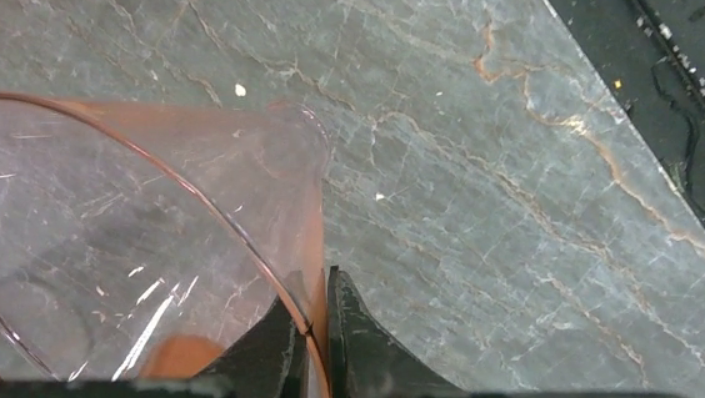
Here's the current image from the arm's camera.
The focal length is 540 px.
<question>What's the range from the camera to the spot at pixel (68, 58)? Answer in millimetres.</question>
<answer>323 mm.</answer>
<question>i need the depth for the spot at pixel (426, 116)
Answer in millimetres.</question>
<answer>281 mm.</answer>
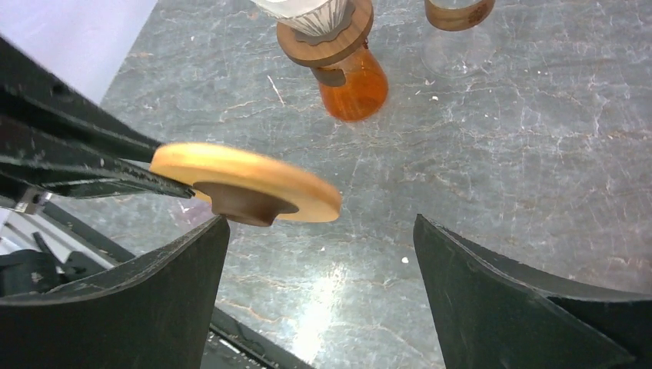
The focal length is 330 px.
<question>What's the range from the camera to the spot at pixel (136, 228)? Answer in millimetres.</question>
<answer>513 mm.</answer>
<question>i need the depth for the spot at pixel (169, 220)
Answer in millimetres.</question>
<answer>496 mm.</answer>
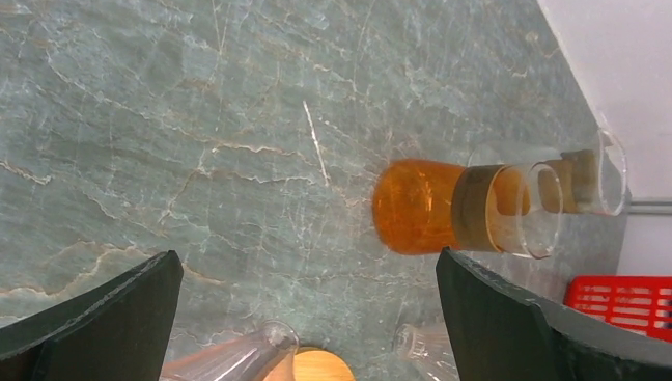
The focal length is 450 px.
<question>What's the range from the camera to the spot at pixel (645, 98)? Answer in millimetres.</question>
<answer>712 mm.</answer>
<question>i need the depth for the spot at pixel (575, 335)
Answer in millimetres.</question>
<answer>80 mm.</answer>
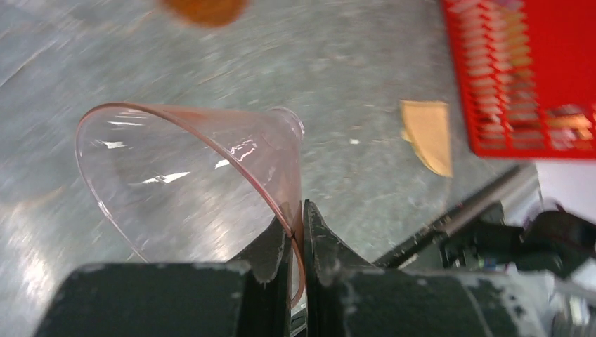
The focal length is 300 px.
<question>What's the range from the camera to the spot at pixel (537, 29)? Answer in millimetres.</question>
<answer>391 mm.</answer>
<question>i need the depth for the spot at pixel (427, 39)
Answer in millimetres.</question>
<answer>464 mm.</answer>
